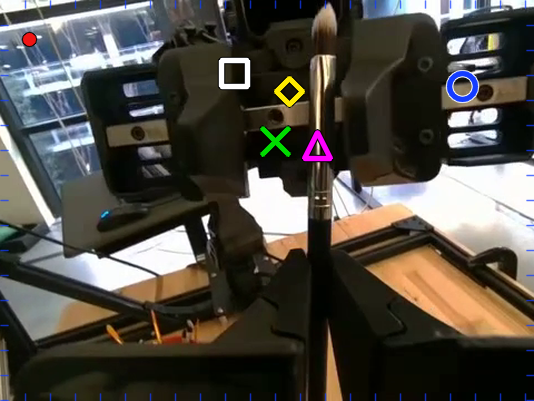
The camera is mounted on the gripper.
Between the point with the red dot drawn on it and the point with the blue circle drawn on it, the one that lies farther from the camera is the point with the red dot drawn on it.
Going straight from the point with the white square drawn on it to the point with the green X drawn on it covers 33 mm.
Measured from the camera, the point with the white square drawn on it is 137 mm away.
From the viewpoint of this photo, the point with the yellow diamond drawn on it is 153 mm away.
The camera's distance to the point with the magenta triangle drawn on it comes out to 99 mm.
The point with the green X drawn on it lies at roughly 156 mm from the camera.
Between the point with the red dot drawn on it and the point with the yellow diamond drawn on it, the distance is 3722 mm.
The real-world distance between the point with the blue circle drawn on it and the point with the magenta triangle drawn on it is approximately 78 mm.
